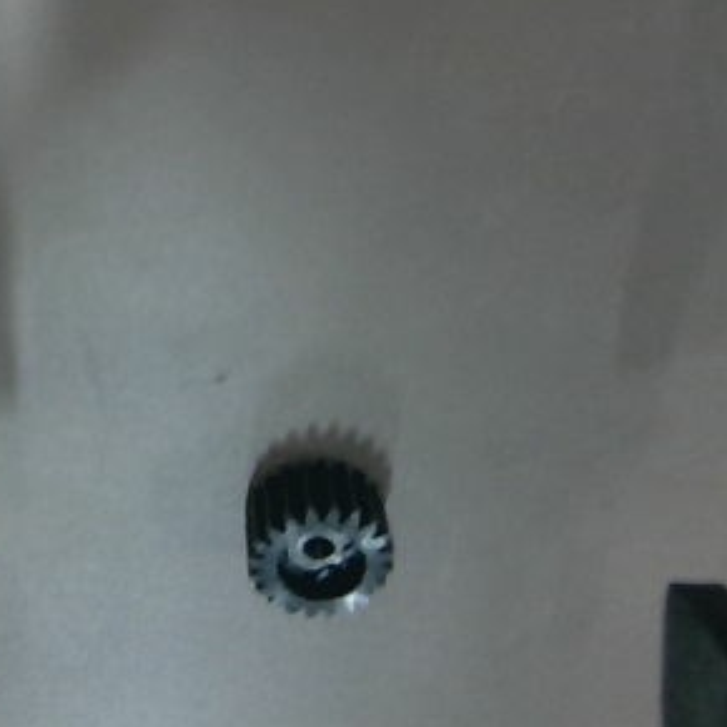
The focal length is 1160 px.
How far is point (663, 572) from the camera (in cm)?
18.9
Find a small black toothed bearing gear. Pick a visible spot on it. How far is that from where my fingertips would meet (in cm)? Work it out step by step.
Where the fingertips would meet: pixel (305, 614), depth ~ 16.0 cm
Small black toothed bearing gear: pixel (317, 517), depth ~ 16.9 cm
Ahead = object depth - fingertip depth = 16.9 - 16.0 = 0.9 cm
Right of the fingertips ~ 0.2 cm
Down from the fingertips ~ -1.1 cm
Straight-line distance = sqrt(ahead**2 + right**2 + down**2) = sqrt(0.9**2 + 0.2**2 + (-1.1)**2) = 1.4 cm
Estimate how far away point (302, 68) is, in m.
0.146
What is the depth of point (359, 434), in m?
0.174
